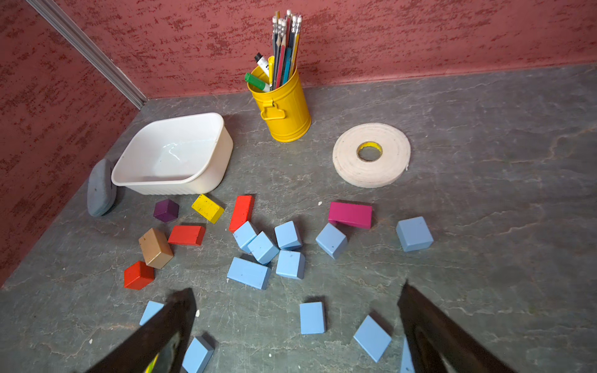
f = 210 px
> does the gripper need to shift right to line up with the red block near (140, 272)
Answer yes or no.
No
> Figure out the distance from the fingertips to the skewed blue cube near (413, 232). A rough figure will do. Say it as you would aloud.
Twenty-two centimetres
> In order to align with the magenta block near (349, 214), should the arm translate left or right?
Right
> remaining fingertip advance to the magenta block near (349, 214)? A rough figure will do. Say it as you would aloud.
Nineteen centimetres
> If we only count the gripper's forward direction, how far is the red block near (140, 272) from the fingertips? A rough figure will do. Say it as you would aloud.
Eighteen centimetres
